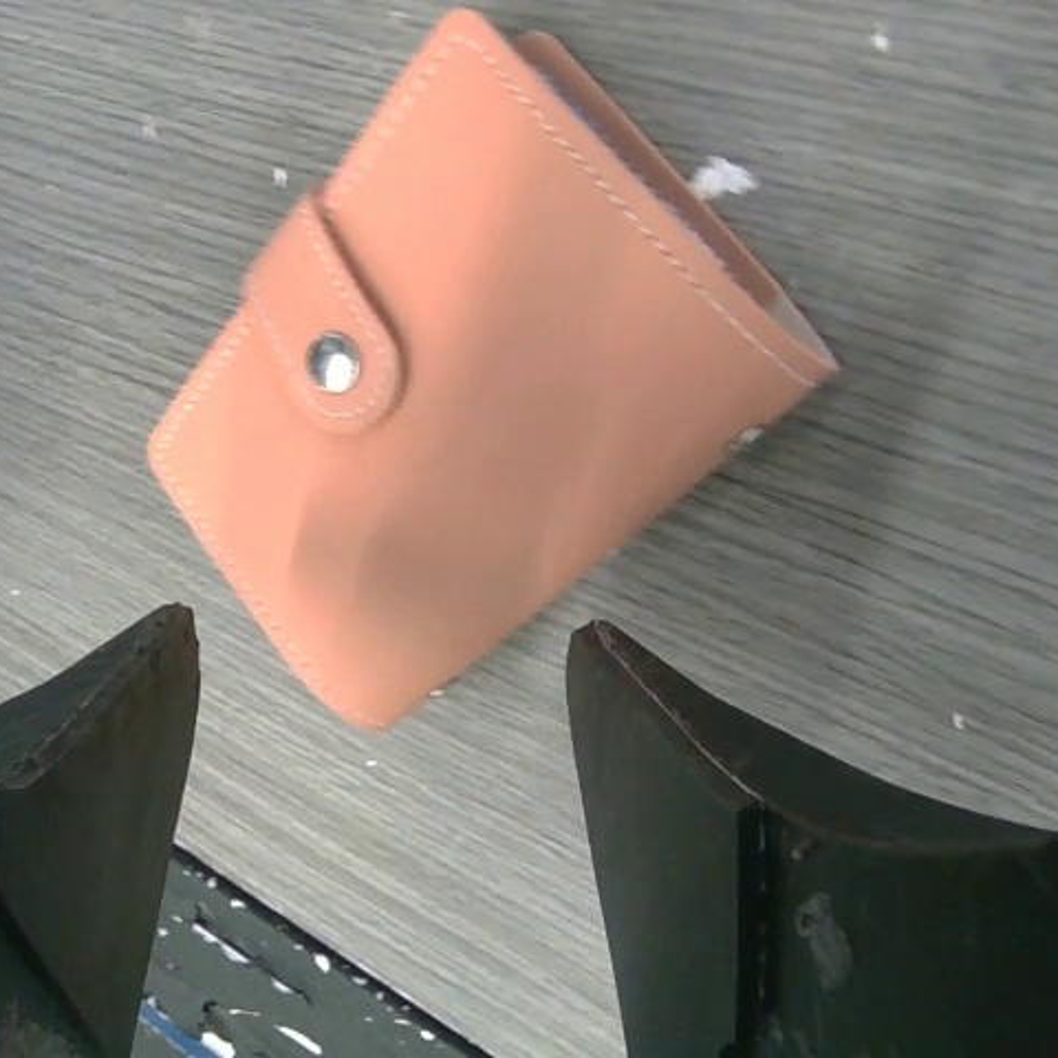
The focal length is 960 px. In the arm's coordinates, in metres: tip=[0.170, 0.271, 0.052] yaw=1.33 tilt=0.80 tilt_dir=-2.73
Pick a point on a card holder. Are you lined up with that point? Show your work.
Card holder: pixel (508, 347)
Going straight down, the gripper lands at: (441, 604)
Error right in the image: about 0.012 m
Error up in the image: about 0.044 m
Image right, in the arm's axes = (cos(yaw), sin(yaw)) = (cos(1.33), sin(1.33)) = (0.238, 0.971)
Image up, in the arm's axes = (-sin(yaw), cos(yaw)) = (-0.971, 0.238)
Move = error right * image right + error up * image up = 0.012 * (0.238, 0.971) + 0.044 * (-0.971, 0.238) = (-0.040, 0.022) m
Goal = tip + move = (0.170, 0.271) + (-0.040, 0.022) = (0.130, 0.293) m
Distance to move = sqrt((-0.040)^2 + 0.022^2) = 0.046 m
Lined up (within 0.02 m)? 0.046 >= 0.02, so no
